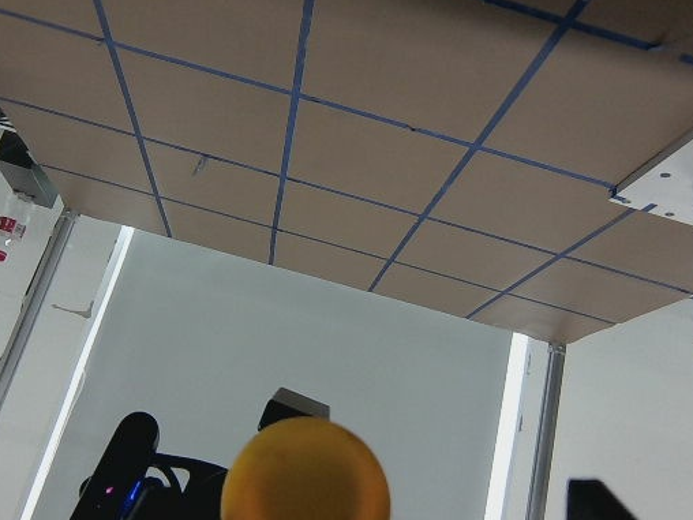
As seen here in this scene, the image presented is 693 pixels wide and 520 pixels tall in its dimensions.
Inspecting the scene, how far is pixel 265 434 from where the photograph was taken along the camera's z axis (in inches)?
5.77

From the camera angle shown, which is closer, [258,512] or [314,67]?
[258,512]

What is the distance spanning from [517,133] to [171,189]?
2.191 ft

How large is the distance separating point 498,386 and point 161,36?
6.334 ft

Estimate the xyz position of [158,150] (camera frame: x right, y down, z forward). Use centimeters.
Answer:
(-30.8, -17.9, 102.8)

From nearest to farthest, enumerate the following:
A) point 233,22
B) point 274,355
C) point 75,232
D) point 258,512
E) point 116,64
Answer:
1. point 258,512
2. point 233,22
3. point 116,64
4. point 75,232
5. point 274,355

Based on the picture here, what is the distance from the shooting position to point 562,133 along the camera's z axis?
0.750 meters

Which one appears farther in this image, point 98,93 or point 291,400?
point 98,93

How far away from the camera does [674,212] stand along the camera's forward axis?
0.842 meters

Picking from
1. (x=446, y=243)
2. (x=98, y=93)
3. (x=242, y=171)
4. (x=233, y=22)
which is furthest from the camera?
(x=446, y=243)

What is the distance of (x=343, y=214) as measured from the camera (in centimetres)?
110.7

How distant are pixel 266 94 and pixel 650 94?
0.442 m

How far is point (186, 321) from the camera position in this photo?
7.689 feet

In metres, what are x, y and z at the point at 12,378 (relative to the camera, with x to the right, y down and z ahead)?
(-0.689, 0.246, 1.281)

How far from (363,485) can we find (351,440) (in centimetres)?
1.0

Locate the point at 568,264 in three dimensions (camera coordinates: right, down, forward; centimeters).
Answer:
(38.1, 0.7, 109.6)

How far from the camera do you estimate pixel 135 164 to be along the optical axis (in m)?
1.102

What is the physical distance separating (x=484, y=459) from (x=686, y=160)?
1777mm

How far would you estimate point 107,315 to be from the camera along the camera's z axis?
7.657 feet

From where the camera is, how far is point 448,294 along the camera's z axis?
138.9cm

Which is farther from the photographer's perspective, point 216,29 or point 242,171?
point 242,171

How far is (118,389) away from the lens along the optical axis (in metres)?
2.284

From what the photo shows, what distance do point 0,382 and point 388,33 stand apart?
1075 millimetres
